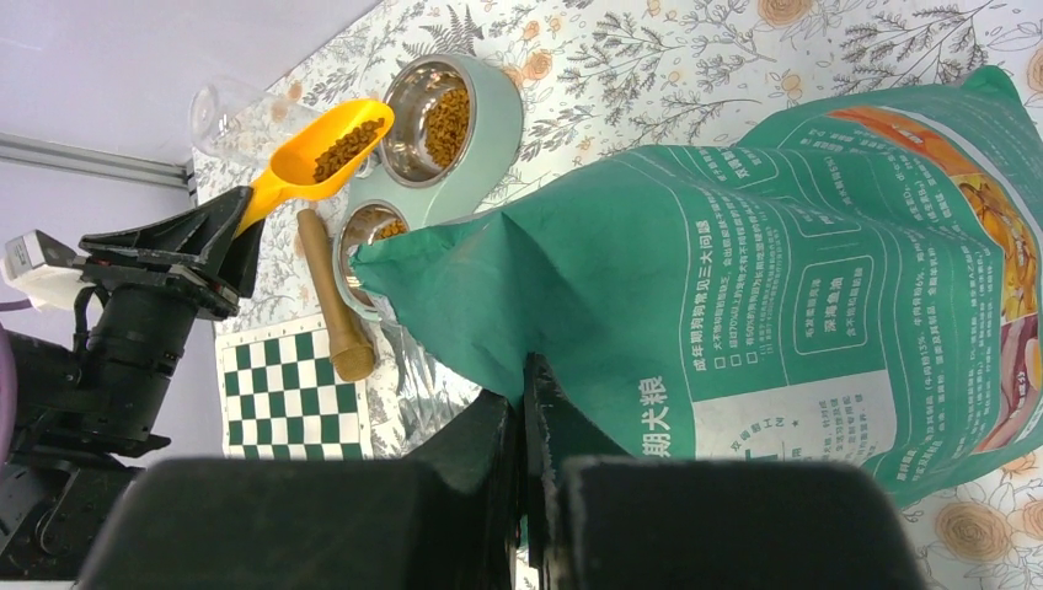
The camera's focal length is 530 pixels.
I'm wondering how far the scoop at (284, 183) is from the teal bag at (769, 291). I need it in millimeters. Roughly 403 mm in a straight line.
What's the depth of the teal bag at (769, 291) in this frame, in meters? The depth is 0.157 m.
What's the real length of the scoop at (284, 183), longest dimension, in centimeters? Around 16.1 cm long.
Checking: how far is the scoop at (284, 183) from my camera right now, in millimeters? It's about 439 mm away.
